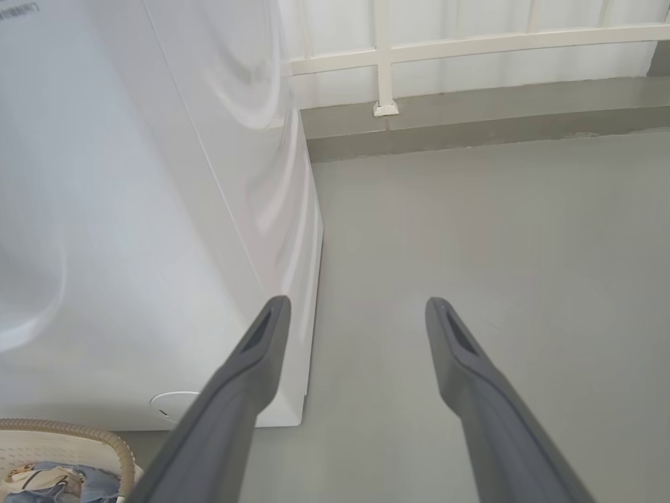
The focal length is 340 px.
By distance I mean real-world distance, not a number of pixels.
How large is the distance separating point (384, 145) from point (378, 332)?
64.4cm

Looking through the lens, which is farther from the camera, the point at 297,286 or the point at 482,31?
the point at 482,31

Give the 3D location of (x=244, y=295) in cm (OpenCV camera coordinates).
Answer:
(-7.6, 3.7, 28.5)

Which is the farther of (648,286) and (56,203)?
(648,286)

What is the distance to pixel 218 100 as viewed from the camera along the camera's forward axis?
0.879 feet

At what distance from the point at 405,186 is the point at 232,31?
624 millimetres

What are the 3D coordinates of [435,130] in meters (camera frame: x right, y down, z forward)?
(0.278, -0.338, 0.976)

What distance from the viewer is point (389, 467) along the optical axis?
39.6 centimetres

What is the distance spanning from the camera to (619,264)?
58.3 centimetres

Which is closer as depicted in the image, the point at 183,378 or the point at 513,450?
the point at 513,450

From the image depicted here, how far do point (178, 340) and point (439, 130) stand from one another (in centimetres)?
90.2

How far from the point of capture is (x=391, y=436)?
0.422m

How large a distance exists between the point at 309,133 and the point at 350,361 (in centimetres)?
74.9

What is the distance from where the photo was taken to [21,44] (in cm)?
15.6

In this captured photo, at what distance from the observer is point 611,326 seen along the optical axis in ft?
1.622

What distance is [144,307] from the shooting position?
0.272 m

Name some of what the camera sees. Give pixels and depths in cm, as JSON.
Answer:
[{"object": "basket", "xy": [7, 427], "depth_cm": 35.8}, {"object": "machine", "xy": [112, 210], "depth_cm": 21.3}, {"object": "white railing", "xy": [460, 42], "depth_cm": 96.2}]

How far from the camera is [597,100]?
3.100ft
